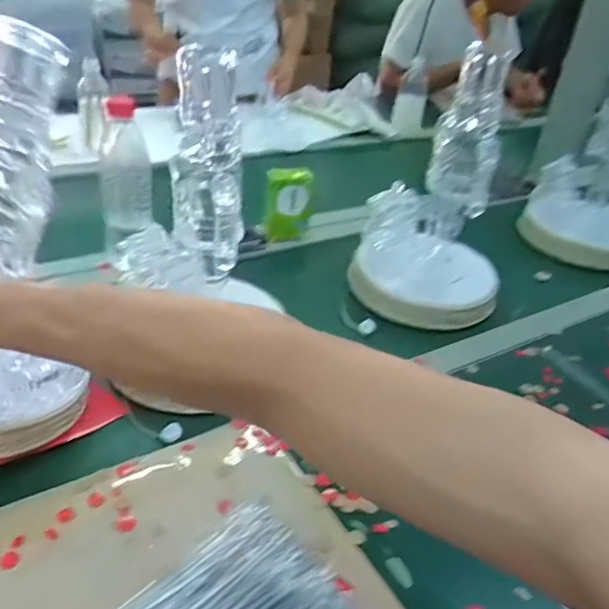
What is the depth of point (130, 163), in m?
0.71
